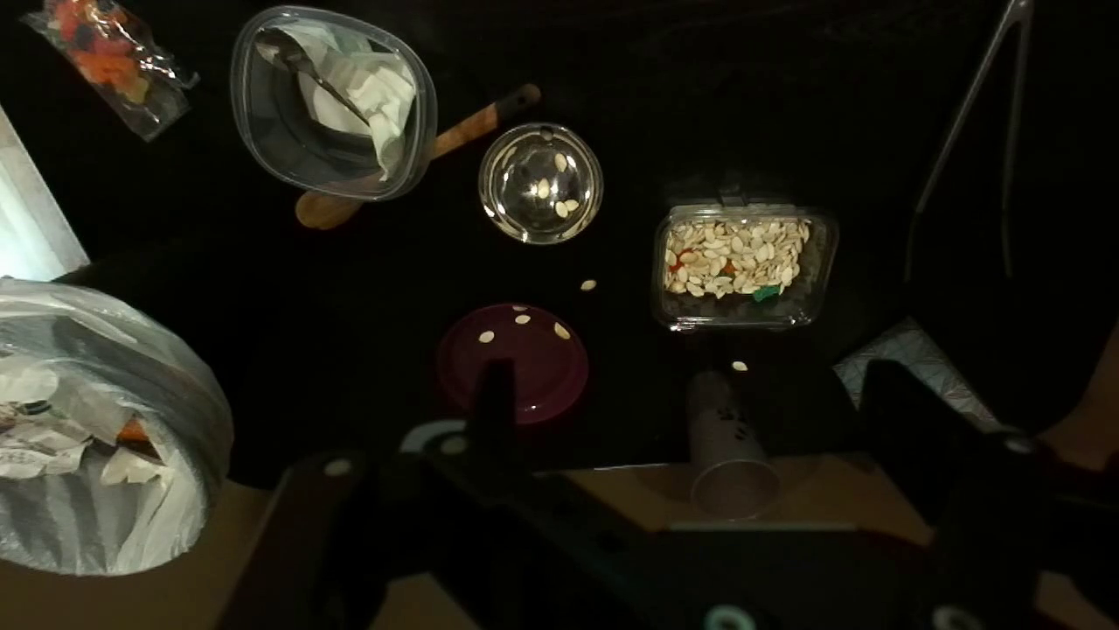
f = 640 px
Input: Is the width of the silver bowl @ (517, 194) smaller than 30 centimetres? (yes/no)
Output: Yes
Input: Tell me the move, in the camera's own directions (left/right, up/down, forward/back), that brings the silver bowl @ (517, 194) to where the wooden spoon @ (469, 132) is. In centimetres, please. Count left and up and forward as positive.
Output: (4.8, 6.2, 0.0)
